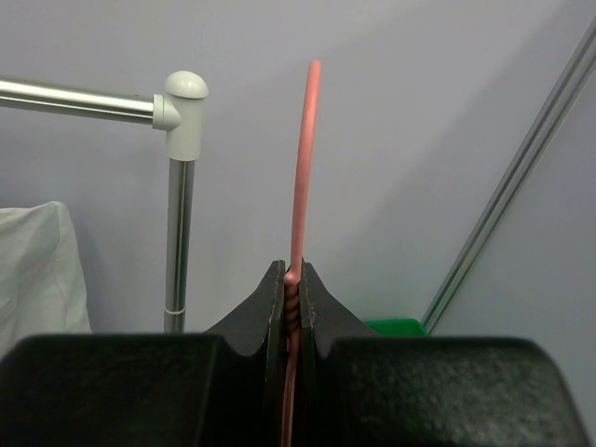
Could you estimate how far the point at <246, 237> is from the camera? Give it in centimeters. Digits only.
60.8
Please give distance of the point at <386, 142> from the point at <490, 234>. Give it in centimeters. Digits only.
35.3
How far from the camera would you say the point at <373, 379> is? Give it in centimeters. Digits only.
3.2
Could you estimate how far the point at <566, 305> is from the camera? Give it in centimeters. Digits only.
63.5
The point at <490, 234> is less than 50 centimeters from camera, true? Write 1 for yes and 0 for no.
0
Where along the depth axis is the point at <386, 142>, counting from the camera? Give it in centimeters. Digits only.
60.1
